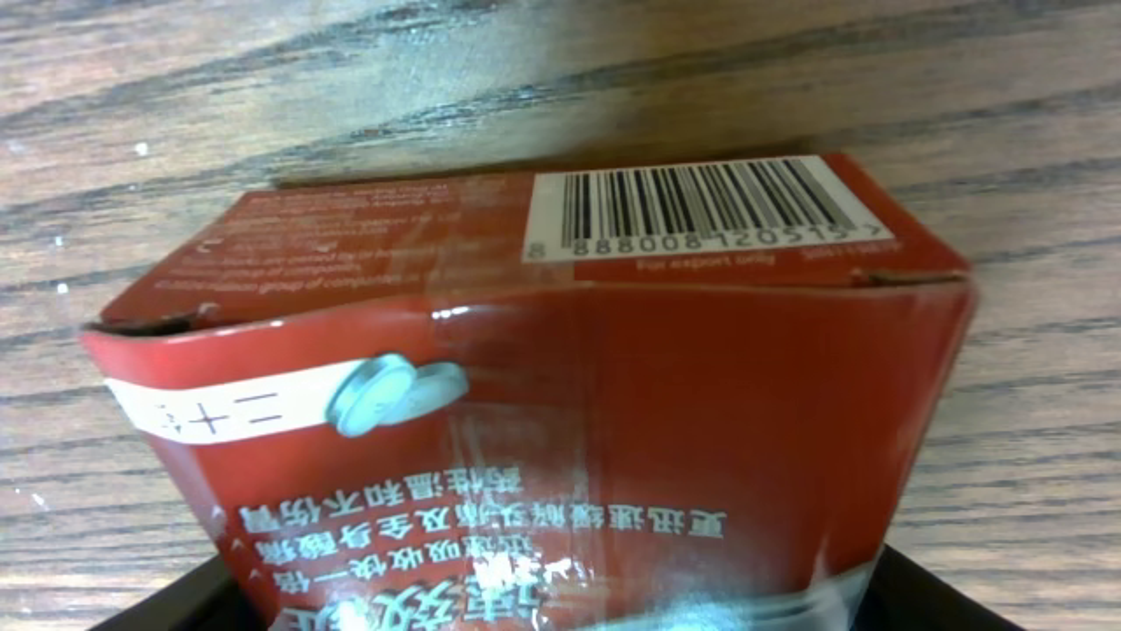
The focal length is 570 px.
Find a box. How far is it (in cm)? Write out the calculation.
Pixel: (522, 400)
Edge pixels: (116, 395), (938, 392)
Apparent size = sqrt((938 - 116)^2 + (395 - 392)^2) = 822 px
Real size ≈ 7.1 cm
Depth = focal length * real size / apparent size = 570 * 7.1 / 822 = 4.9 cm
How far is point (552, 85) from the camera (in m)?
0.063
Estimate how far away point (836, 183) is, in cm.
5.8
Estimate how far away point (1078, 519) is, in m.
0.092
